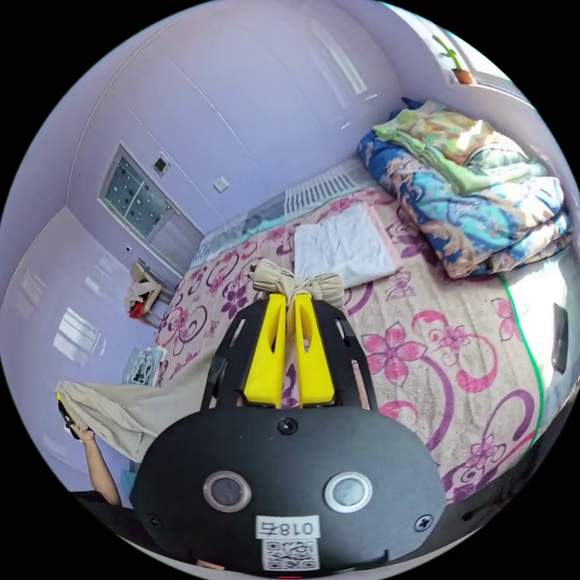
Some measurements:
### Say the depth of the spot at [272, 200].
104.8 centimeters.

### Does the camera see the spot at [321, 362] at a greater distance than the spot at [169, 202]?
No.

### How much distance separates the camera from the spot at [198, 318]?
65.7 centimeters.

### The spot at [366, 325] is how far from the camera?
32.2 centimeters.

